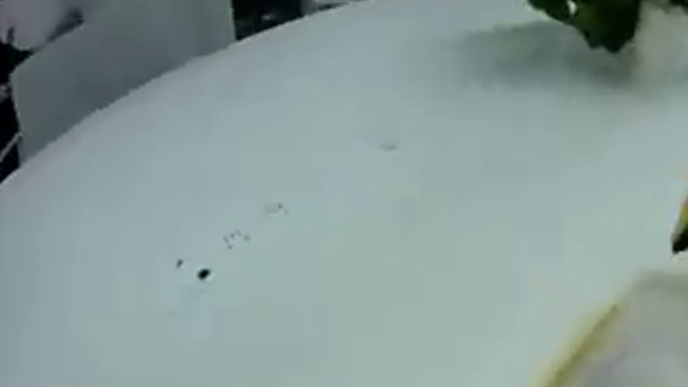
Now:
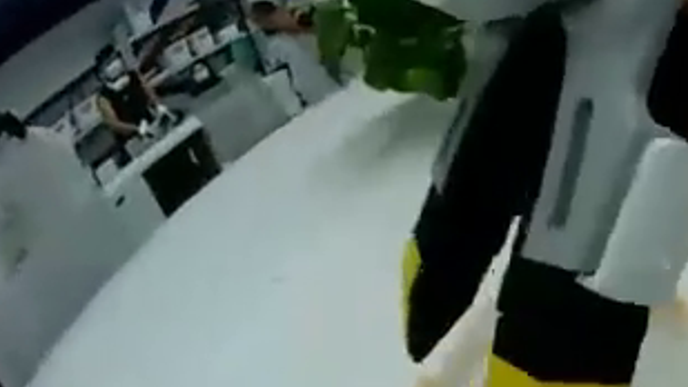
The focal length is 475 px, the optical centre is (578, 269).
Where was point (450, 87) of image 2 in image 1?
[611, 37]
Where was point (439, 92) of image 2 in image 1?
[597, 37]
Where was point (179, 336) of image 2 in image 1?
[256, 159]
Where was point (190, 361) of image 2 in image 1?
[267, 190]
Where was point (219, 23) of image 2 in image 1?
out of view
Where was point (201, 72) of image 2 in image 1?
out of view
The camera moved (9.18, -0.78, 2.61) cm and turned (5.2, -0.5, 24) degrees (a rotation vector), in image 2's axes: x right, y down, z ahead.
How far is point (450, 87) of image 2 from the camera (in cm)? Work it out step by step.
Same point in image 1: (611, 37)
Lens distortion: too large to triangulate
Depth by eye ≈ 56.6 cm
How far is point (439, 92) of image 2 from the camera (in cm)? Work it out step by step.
Same point in image 1: (597, 37)
Lens distortion: too large to triangulate
Depth by eye ≈ 56.9 cm
